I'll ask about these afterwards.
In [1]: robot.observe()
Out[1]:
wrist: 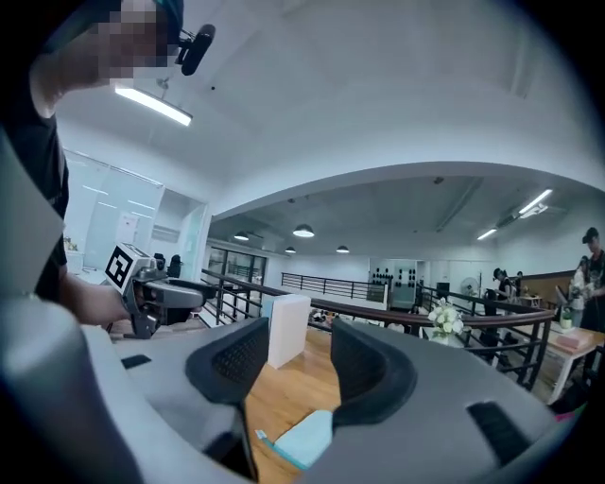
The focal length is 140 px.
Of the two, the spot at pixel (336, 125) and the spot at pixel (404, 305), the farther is the spot at pixel (404, 305).
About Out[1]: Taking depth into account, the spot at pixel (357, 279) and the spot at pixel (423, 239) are 3.03 m apart.
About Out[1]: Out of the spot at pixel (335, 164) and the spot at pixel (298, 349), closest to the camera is the spot at pixel (298, 349).
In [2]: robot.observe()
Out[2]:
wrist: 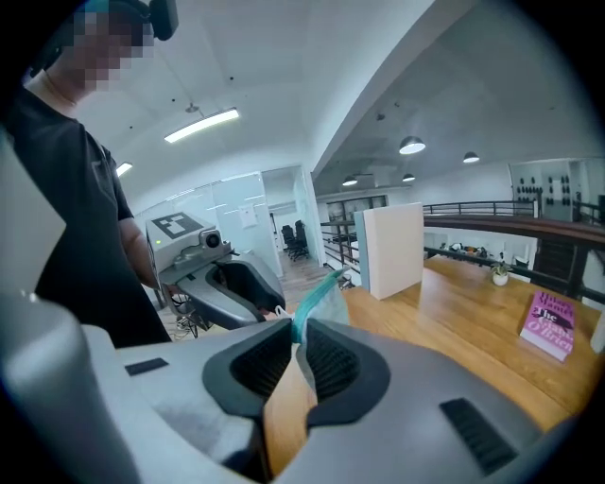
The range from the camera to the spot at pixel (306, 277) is 2.85 m.
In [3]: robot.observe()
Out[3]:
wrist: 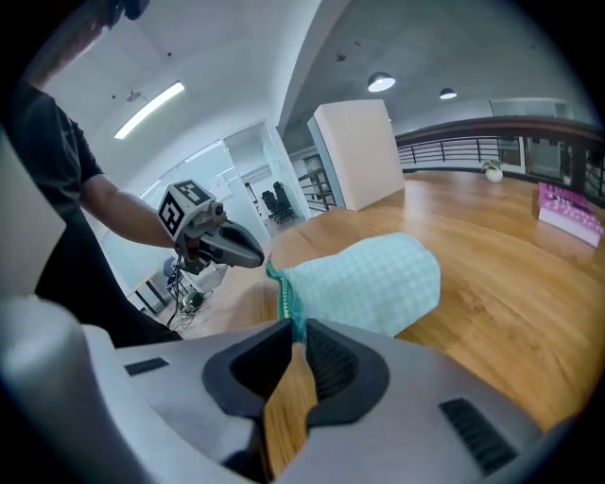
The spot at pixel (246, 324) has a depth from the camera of 0.20 m.
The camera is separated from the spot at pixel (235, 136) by 2.29 m.
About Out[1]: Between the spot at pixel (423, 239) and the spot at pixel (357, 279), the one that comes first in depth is the spot at pixel (423, 239).
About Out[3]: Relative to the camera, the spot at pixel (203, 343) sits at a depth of 0.05 m.
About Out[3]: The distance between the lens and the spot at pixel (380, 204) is 0.39 m.
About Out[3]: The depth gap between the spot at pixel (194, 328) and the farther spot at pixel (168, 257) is 0.71 m.
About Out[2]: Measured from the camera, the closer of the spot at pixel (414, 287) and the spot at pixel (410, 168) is the spot at pixel (414, 287).
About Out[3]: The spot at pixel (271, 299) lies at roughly 0.23 m from the camera.
